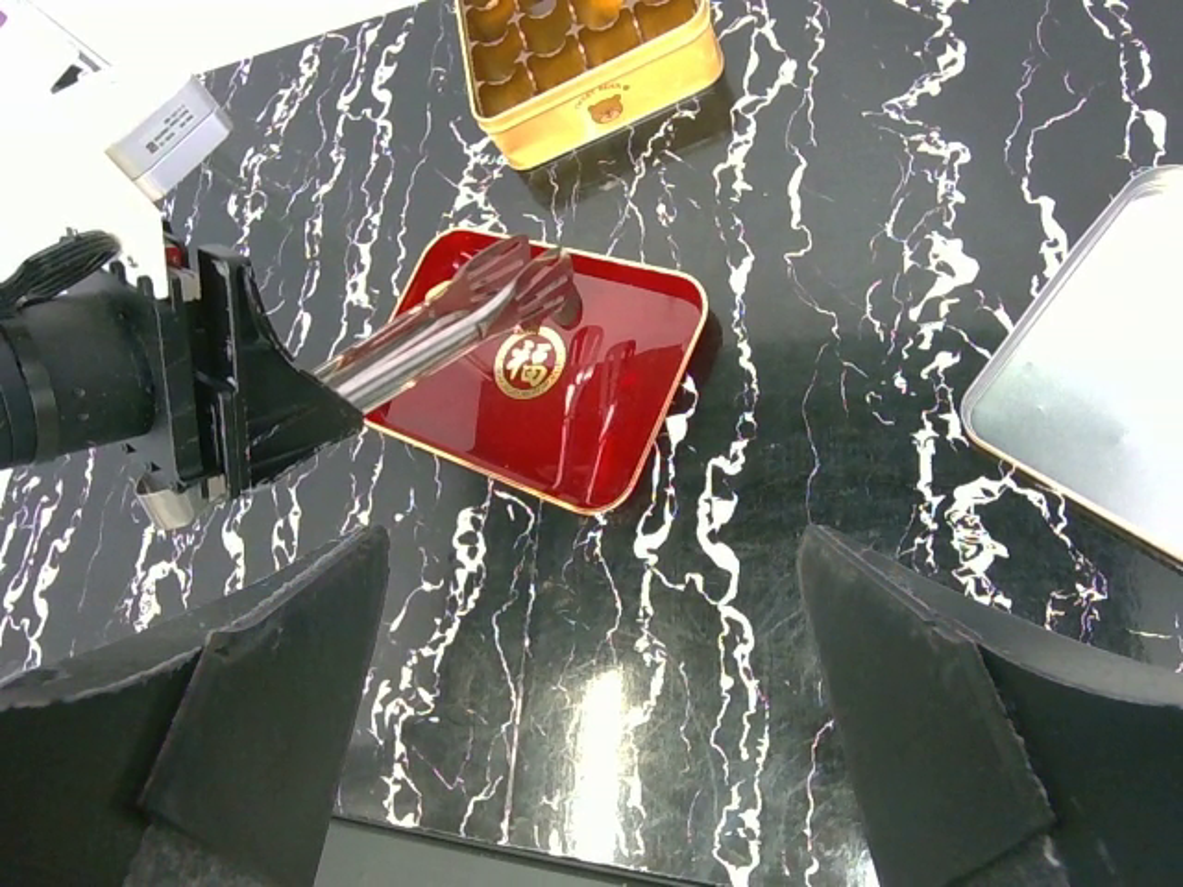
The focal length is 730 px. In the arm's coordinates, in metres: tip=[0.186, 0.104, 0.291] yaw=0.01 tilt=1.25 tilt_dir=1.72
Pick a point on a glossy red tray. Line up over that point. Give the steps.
Glossy red tray: at (551, 411)
Where the gripper would land: (797, 648)
Gap right in the picture ≈ -0.145 m
Gap up in the picture ≈ 0.162 m
Picture right, in the arm's axes = (cos(yaw), sin(yaw)) = (cos(0.01), sin(0.01)) = (1.000, 0.010)
Picture up, in the arm's axes = (-sin(yaw), cos(yaw)) = (-0.010, 1.000)
Move = gap right * picture right + gap up * picture up = -0.145 * (1.000, 0.010) + 0.162 * (-0.010, 1.000) = (-0.147, 0.161) m
Goal = tip + move = (0.186, 0.104) + (-0.147, 0.161) = (0.039, 0.265) m
Length of the move = sqrt((-0.147)^2 + 0.161^2) = 0.218 m
Already lined up (within 0.02 m)? 0.218 >= 0.02, so no
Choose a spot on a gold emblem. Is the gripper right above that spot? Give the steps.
Gold emblem: at (531, 359)
Where the gripper would land: (797, 648)
Gap right in the picture ≈ -0.162 m
Gap up in the picture ≈ 0.205 m
Picture right, in the arm's axes = (cos(yaw), sin(yaw)) = (cos(0.01), sin(0.01)) = (1.000, 0.010)
Picture up, in the arm's axes = (-sin(yaw), cos(yaw)) = (-0.010, 1.000)
Move = gap right * picture right + gap up * picture up = -0.162 * (1.000, 0.010) + 0.205 * (-0.010, 1.000) = (-0.164, 0.203) m
Goal = tip + move = (0.186, 0.104) + (-0.164, 0.203) = (0.022, 0.307) m
Length of the move = sqrt((-0.164)^2 + 0.203^2) = 0.261 m
Lined up (within 0.02 m)? 0.261 >= 0.02, so no
